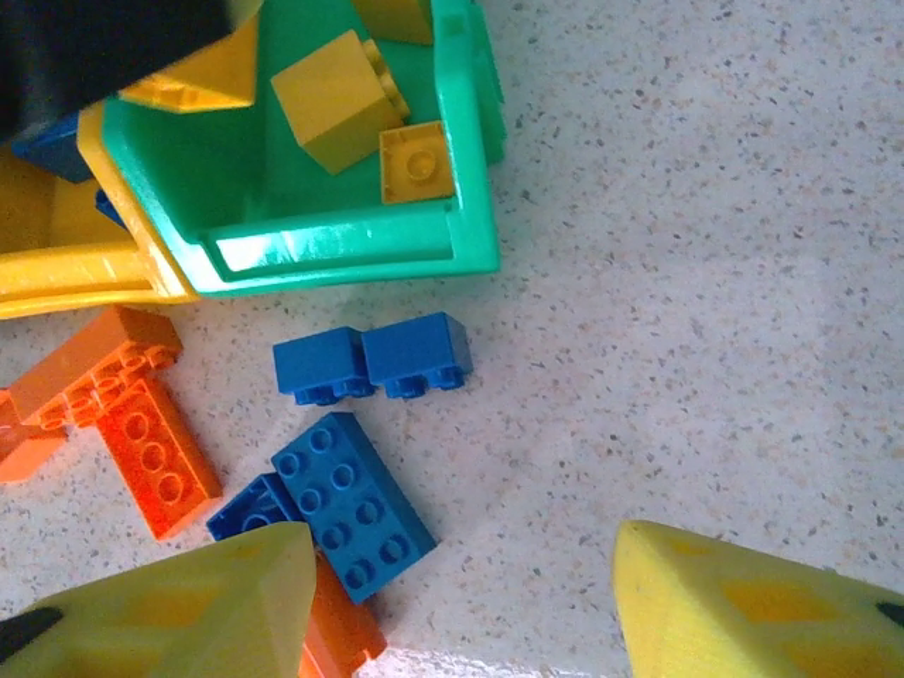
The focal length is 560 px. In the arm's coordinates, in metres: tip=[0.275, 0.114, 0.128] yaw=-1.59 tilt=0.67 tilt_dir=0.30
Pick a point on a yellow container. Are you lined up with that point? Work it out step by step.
Yellow container: at (67, 257)
Where the gripper would land if lowered straight down: (538, 489)
Gap right in the image ~ -0.178 m
Gap up in the image ~ 0.091 m
Image right, in the arm's axes = (cos(yaw), sin(yaw)) = (cos(-1.59), sin(-1.59)) = (-0.019, -1.000)
Image up, in the arm's axes = (-sin(yaw), cos(yaw)) = (1.000, -0.019)
Move = gap right * image right + gap up * image up = -0.178 * (-0.019, -1.000) + 0.091 * (1.000, -0.019) = (0.094, 0.176) m
New position = tip + move = (0.275, 0.114) + (0.094, 0.176) = (0.369, 0.290) m
Length of the move = sqrt(0.094**2 + 0.176**2) = 0.200 m
Lined up (within 0.02 m)? 0.200 >= 0.02, so no
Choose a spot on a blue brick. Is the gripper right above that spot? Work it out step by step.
Blue brick: at (369, 530)
Where the gripper would land if lowered straight down: (538, 489)
Gap right in the image ~ -0.060 m
Gap up in the image ~ -0.014 m
Image right, in the arm's axes = (cos(yaw), sin(yaw)) = (cos(-1.59), sin(-1.59)) = (-0.019, -1.000)
Image up, in the arm's axes = (-sin(yaw), cos(yaw)) = (1.000, -0.019)
Move = gap right * image right + gap up * image up = -0.060 * (-0.019, -1.000) + (-0.014) * (1.000, -0.019) = (-0.013, 0.060) m
New position = tip + move = (0.275, 0.114) + (-0.013, 0.060) = (0.262, 0.174) m
Length of the move = sqrt((-0.013)**2 + 0.060**2) = 0.061 m
Lined up (within 0.02 m)? 0.061 >= 0.02, so no
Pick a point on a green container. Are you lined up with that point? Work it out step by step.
Green container: at (192, 177)
Where the gripper would land if lowered straight down: (538, 489)
Gap right in the image ~ -0.116 m
Gap up in the image ~ 0.114 m
Image right, in the arm's axes = (cos(yaw), sin(yaw)) = (cos(-1.59), sin(-1.59)) = (-0.019, -1.000)
Image up, in the arm's axes = (-sin(yaw), cos(yaw)) = (1.000, -0.019)
Move = gap right * image right + gap up * image up = -0.116 * (-0.019, -1.000) + 0.114 * (1.000, -0.019) = (0.116, 0.114) m
New position = tip + move = (0.275, 0.114) + (0.116, 0.114) = (0.391, 0.228) m
Length of the move = sqrt(0.116**2 + 0.114**2) = 0.163 m
Lined up (within 0.02 m)? 0.163 >= 0.02, so no
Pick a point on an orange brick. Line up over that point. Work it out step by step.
Orange brick: at (174, 486)
Where the gripper would land if lowered straight down: (538, 489)
Gap right in the image ~ -0.154 m
Gap up in the image ~ -0.001 m
Image right, in the arm's axes = (cos(yaw), sin(yaw)) = (cos(-1.59), sin(-1.59)) = (-0.019, -1.000)
Image up, in the arm's axes = (-sin(yaw), cos(yaw)) = (1.000, -0.019)
Move = gap right * image right + gap up * image up = -0.154 * (-0.019, -1.000) + (-0.001) * (1.000, -0.019) = (0.002, 0.154) m
New position = tip + move = (0.275, 0.114) + (0.002, 0.154) = (0.277, 0.268) m
Length of the move = sqrt(0.002**2 + 0.154**2) = 0.154 m
Lined up before the move (within 0.02 m)? 0.154 >= 0.02, so no
